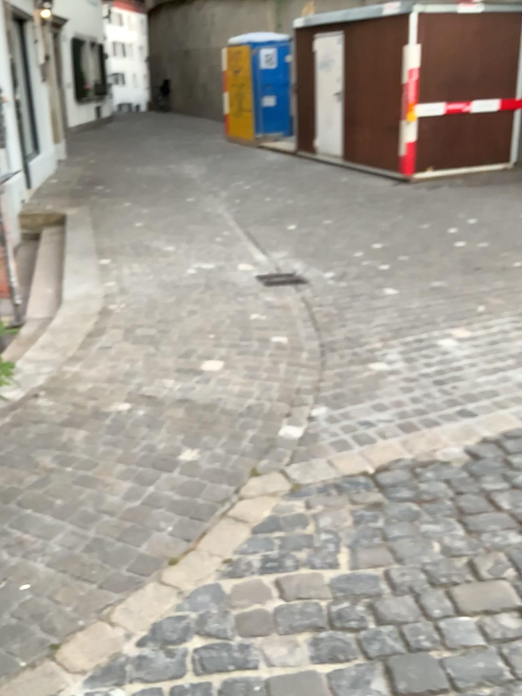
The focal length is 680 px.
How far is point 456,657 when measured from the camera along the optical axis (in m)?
1.91

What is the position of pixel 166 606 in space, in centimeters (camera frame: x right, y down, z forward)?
(-29, 81, 212)

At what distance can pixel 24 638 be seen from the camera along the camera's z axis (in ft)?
6.53

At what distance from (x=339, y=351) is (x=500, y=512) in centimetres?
174

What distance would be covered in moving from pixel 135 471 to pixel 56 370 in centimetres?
125

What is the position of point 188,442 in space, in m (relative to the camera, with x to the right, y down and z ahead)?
(-0.33, 0.43, 3.11)

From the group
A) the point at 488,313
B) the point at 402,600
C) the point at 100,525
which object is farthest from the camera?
the point at 488,313

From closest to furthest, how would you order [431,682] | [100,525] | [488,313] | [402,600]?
[431,682] < [402,600] < [100,525] < [488,313]

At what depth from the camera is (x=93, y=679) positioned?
185 centimetres

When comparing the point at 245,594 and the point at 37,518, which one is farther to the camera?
the point at 37,518

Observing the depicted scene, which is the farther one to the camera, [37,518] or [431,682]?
[37,518]

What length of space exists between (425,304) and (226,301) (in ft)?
4.72

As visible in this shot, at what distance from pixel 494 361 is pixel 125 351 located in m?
2.17

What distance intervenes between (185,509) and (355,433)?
96cm

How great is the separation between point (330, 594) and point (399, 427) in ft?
4.03

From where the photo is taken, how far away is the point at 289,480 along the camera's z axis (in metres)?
2.84

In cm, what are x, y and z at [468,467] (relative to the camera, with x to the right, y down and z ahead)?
(88, 51, 287)

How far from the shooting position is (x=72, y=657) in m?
1.93

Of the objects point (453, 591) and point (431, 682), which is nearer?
point (431, 682)

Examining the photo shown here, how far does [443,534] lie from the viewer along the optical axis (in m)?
2.45

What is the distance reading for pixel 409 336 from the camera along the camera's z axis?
4335 millimetres

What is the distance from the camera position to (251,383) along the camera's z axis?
3724 mm

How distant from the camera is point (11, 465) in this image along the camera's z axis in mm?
2905
